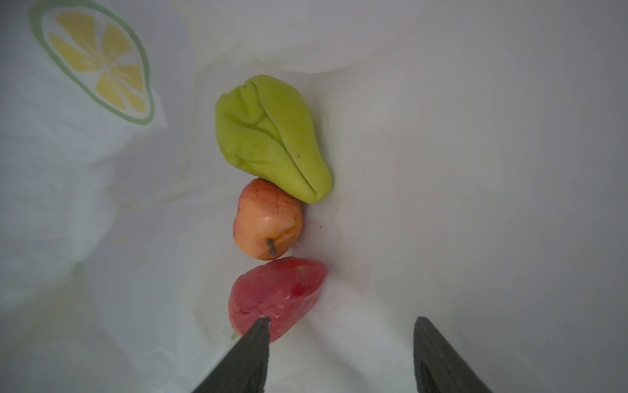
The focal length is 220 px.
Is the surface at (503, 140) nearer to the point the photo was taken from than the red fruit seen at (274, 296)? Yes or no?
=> Yes
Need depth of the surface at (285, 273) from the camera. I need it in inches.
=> 5.4
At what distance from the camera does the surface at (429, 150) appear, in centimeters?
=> 11.2
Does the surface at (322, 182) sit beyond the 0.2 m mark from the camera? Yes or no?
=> No
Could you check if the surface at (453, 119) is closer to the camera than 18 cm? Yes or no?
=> Yes
